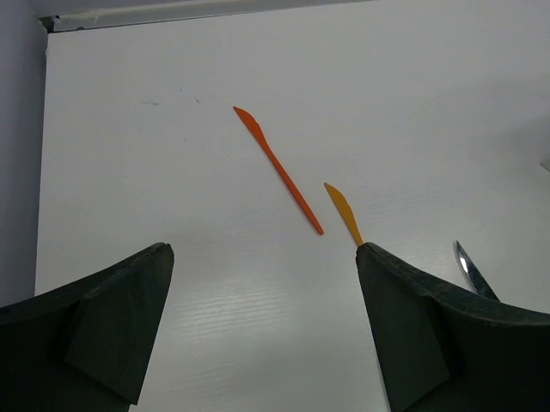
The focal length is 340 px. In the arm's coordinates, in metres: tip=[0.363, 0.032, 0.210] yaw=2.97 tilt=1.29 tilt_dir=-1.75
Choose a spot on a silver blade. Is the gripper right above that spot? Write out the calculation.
Silver blade: pixel (478, 282)
Where the gripper would land: (269, 304)
Error right in the image ~ 0.216 m
Error up in the image ~ 0.020 m
Image right, in the arm's axes = (cos(yaw), sin(yaw)) = (cos(2.97), sin(2.97)) = (-0.985, 0.171)
Image up, in the arm's axes = (-sin(yaw), cos(yaw)) = (-0.171, -0.985)
Move = error right * image right + error up * image up = 0.216 * (-0.985, 0.171) + 0.020 * (-0.171, -0.985) = (-0.216, 0.017) m
Goal = tip + move = (0.363, 0.032) + (-0.216, 0.017) = (0.147, 0.049) m
Distance to move = sqrt((-0.216)**2 + 0.017**2) = 0.217 m
Lined up (within 0.02 m)? 0.217 >= 0.02, so no
